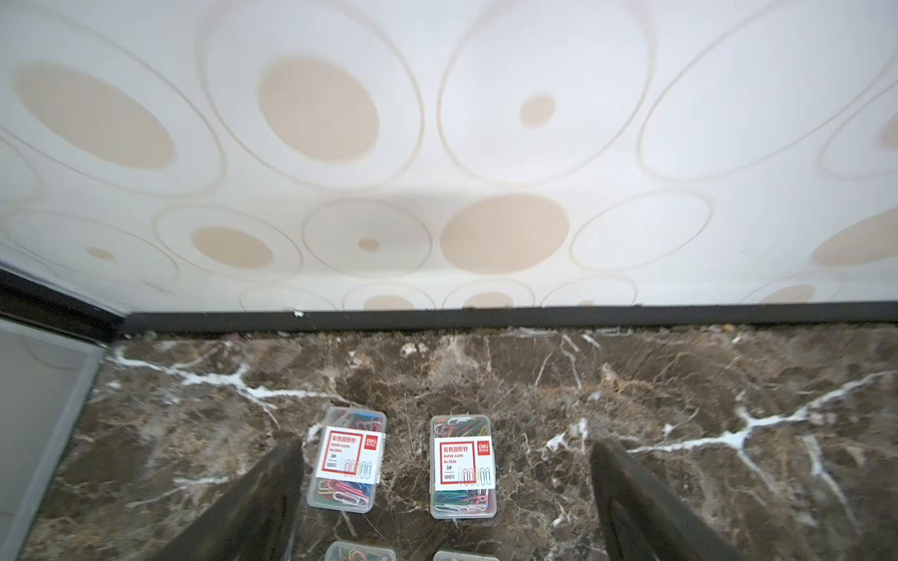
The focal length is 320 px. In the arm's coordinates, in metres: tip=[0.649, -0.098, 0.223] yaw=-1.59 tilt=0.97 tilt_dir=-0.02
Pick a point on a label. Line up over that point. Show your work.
Label: pixel (463, 454)
Spot straight below the gripper: (446, 460)
Offset right in the picture ≈ 0.014 m
Offset up in the picture ≈ 0.003 m
Picture right, in the arm's axes = (cos(yaw), sin(yaw)) = (cos(-1.59), sin(-1.59)) = (-0.019, -1.000)
Picture up, in the arm's axes = (-sin(yaw), cos(yaw)) = (1.000, -0.019)
Move = offset right · picture right + offset up · picture up = 0.014 · (-0.019, -1.000) + 0.003 · (1.000, -0.019) = (0.003, -0.014) m
Target = tip + move = (0.649, -0.098) + (0.003, -0.014) = (0.652, -0.112) m
Distance to move = √(0.003² + (-0.014)²) = 0.014 m
Already lined up (within 0.02 m)? 0.014 < 0.02, so yes
